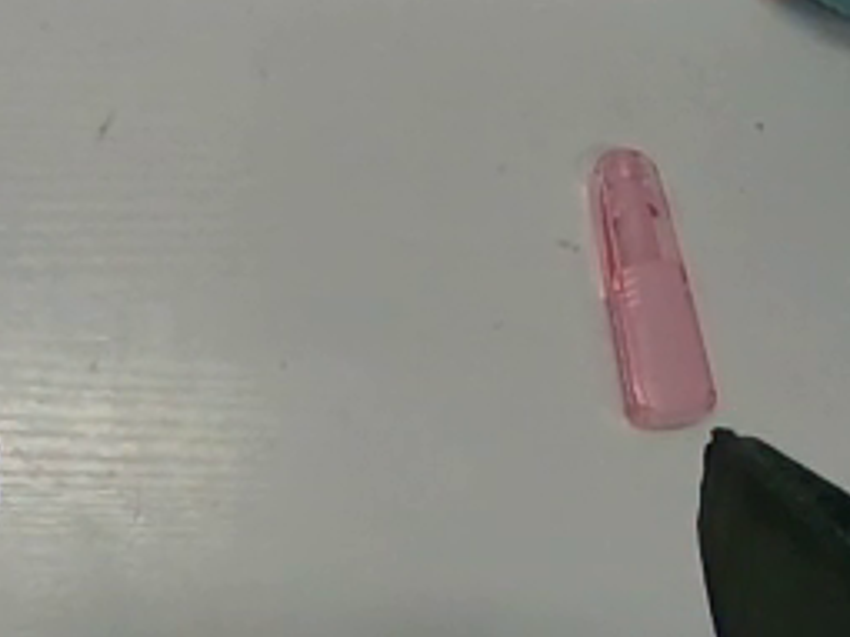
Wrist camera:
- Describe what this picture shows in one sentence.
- A translucent pink plastic object with rounded ends lies on a white, slightly marked surface, with a dark gripper finger at the lower right and a bit of something teal in the top right corner.
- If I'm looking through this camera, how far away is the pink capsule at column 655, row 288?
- In camera coordinates, the pink capsule at column 655, row 288 has a depth of 390mm.
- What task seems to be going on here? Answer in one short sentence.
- The gripper seems to be near a small pink plastic item on a table, perhaps to pick it up.
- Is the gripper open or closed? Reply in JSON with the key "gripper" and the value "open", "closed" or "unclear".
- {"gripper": "unclear"}
